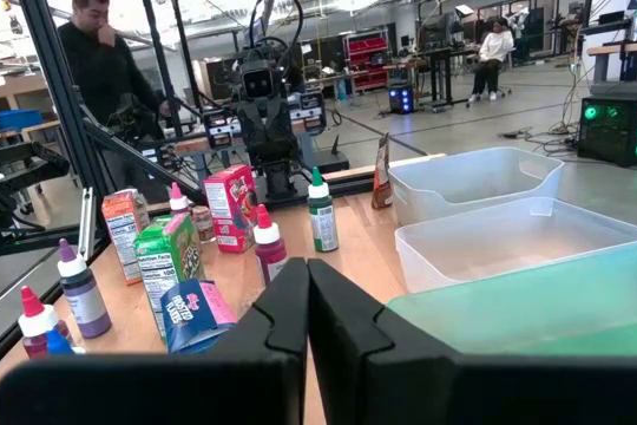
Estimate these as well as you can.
If the left and right halves of the photo were swapped, would the green cereal box near (165, 246) end up in the left half? No
If I push the green cereal box near (165, 246) from its left side, will it move toward the centre or away from the centre of the photo? Toward the centre
Because of the red colour bottle near (40, 320), which side of the frame is the safe lane, left or right? Right
